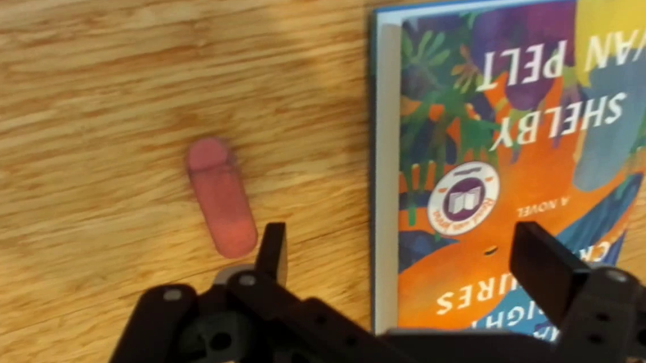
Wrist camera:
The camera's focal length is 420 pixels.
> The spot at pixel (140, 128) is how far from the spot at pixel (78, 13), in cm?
~4.5 centimetres
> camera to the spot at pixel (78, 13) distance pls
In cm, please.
~14.8 centimetres
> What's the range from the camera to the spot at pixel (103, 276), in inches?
~7.6 inches
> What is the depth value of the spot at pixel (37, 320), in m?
~0.190 metres
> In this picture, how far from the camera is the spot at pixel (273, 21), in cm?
~17.0 centimetres
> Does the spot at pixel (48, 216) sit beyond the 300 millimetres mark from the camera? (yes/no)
no
